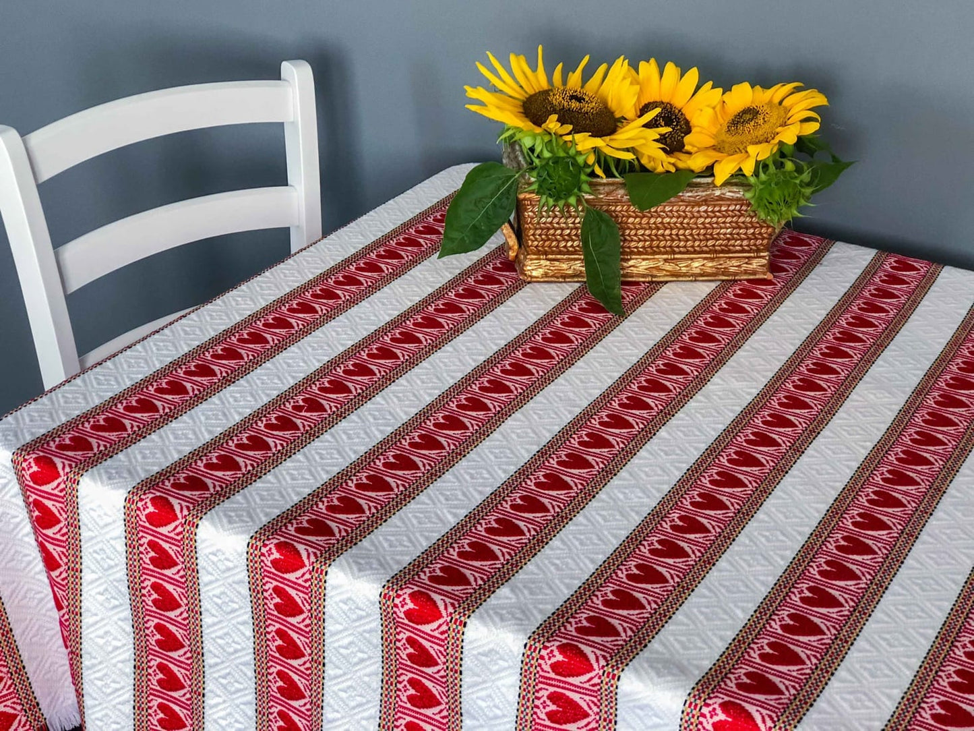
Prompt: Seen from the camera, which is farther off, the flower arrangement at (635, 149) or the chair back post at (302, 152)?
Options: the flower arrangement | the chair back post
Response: the chair back post

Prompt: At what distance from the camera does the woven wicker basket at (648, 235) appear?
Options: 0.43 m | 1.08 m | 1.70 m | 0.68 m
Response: 1.70 m

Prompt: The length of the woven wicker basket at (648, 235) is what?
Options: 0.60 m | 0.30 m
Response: 0.30 m

